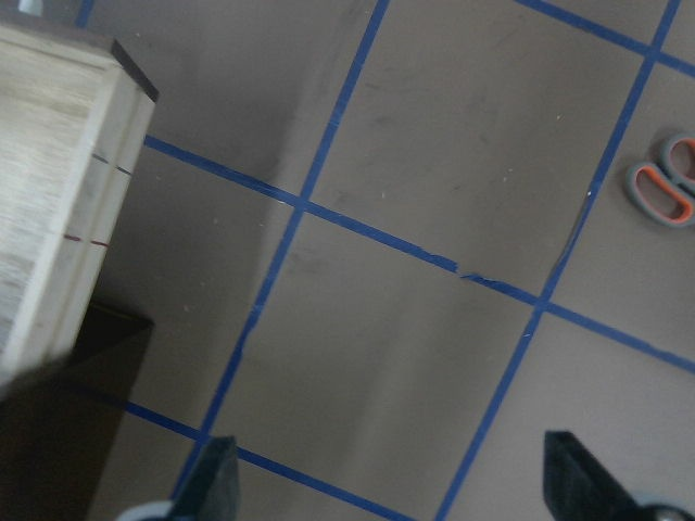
The spot at x=140, y=251 is how far from the camera in metres?
0.462 m
Can you tell if the spot at x=371, y=165 is more than 0.3 m away from the camera?
yes
How far is the spot at x=75, y=267 from where the picture was taken in metres?
0.321 m
